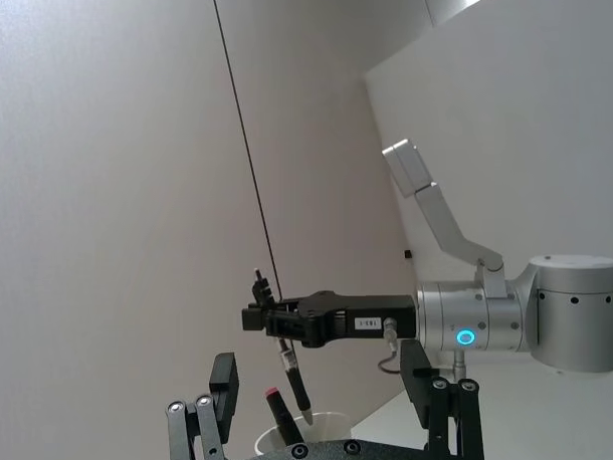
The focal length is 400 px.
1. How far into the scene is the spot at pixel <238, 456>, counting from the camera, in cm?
Looks like 47.6 cm.
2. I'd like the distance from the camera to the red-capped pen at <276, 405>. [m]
Roughly 0.386 m.
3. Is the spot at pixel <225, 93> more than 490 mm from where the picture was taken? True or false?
True
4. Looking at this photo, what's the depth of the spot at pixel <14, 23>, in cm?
About 42.1 cm.
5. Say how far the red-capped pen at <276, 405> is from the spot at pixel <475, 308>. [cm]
Somewhere around 21.0 cm.
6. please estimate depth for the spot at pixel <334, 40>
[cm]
About 89.3 cm from the camera.
